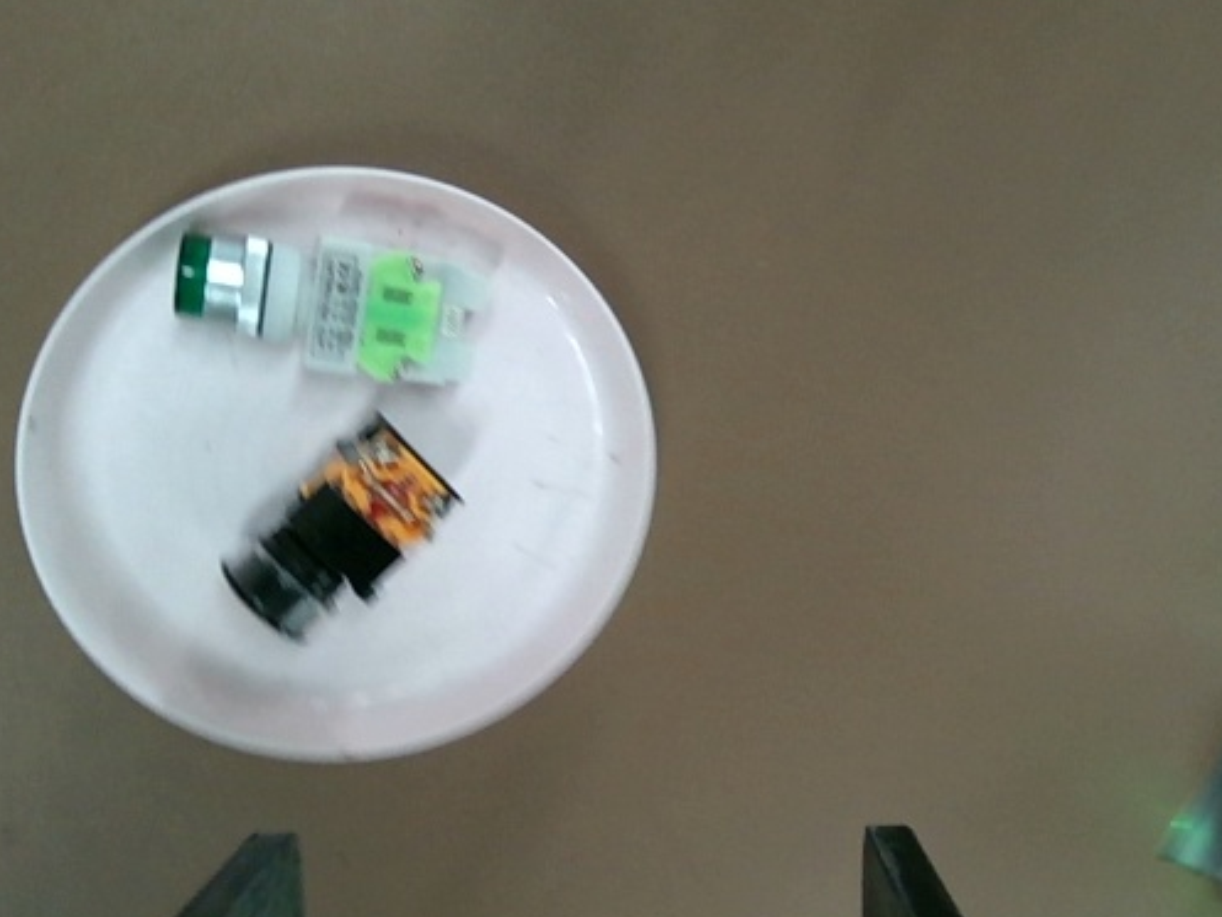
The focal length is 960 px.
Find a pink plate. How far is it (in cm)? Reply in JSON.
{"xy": [579, 576], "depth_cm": 33.5}
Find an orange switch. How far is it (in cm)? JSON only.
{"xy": [342, 524], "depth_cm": 27.9}
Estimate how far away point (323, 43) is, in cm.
26.7
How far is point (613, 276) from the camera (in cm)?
31.6
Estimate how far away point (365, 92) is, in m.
0.274
